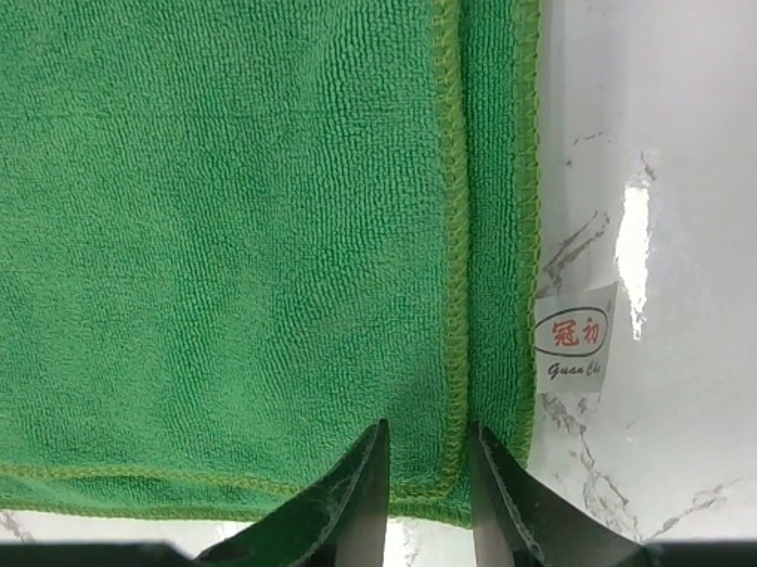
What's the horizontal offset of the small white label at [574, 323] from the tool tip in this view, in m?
It comes to 0.036 m right.
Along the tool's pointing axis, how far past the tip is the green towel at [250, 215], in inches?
1.4 in.
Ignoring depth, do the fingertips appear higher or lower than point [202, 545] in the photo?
The fingertips are higher in the photo.
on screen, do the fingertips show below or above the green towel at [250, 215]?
In the frame, the fingertips are below the green towel at [250, 215].
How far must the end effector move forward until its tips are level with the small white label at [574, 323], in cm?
1.7 cm or so.
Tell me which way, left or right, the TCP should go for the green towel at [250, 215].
Left, as far as I can tell.
